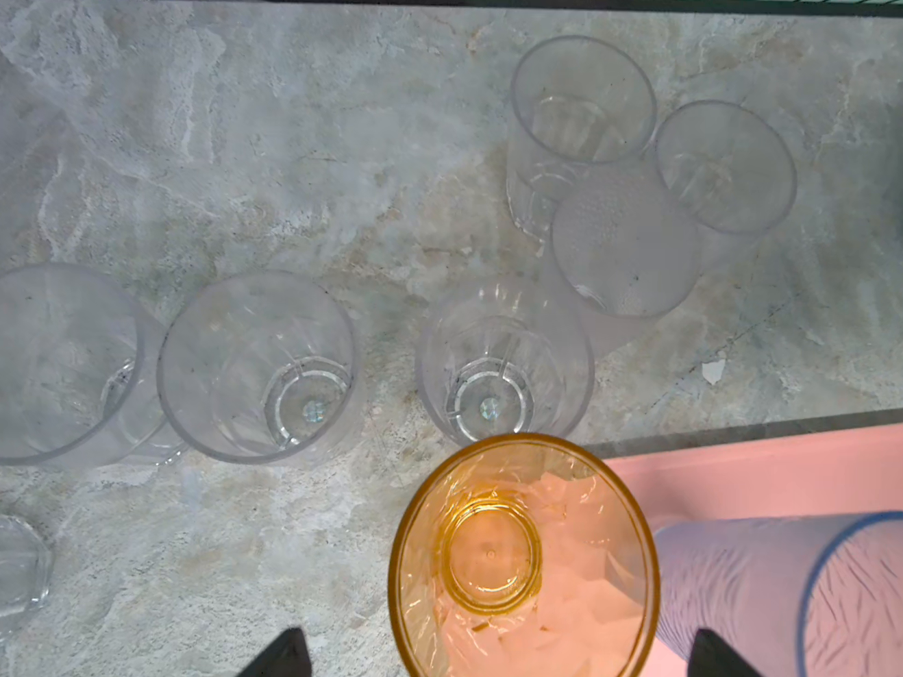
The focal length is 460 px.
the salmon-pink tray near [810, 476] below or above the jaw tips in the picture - Above.
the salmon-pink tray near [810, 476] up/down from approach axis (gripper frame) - 10.4 cm down.
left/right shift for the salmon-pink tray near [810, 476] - 20.8 cm to the right.
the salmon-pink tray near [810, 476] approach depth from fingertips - 18.5 cm.
